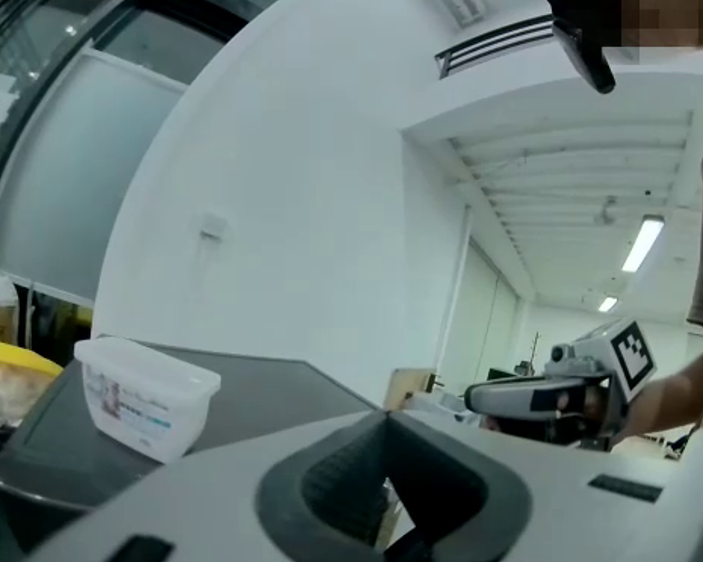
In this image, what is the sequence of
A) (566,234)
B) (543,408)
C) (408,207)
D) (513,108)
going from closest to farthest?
1. (543,408)
2. (513,108)
3. (408,207)
4. (566,234)

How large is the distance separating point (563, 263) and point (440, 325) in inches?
107.02

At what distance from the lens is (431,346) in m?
1.92

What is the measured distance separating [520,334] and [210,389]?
18.587ft

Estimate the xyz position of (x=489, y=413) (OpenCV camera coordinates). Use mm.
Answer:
(112, 109, 148)

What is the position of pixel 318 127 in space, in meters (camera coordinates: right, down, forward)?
(-0.194, -0.820, 1.119)

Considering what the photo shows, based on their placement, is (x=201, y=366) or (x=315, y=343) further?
(x=315, y=343)

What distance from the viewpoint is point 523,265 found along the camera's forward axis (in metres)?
3.41

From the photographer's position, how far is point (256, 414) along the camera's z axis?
1.079 ft

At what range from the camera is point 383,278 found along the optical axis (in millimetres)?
1485

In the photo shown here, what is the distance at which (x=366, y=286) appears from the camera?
4.603 feet

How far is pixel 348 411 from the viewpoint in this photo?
0.43 meters

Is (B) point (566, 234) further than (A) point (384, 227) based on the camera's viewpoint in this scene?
Yes

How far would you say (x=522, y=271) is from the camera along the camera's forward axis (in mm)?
3509

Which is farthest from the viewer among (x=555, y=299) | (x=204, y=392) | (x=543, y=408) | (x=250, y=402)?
(x=555, y=299)

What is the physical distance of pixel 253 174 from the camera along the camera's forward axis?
96.0 centimetres

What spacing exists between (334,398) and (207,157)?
1.03 meters

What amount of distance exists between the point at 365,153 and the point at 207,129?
2.828 ft

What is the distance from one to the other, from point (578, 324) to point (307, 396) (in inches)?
228.46

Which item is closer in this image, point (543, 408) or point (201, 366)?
point (543, 408)

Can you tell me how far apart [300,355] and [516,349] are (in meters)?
5.05

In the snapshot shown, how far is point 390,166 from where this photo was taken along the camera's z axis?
146.3 cm

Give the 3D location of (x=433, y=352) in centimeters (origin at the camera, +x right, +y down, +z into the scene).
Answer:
(74.9, 66.5, 194.8)
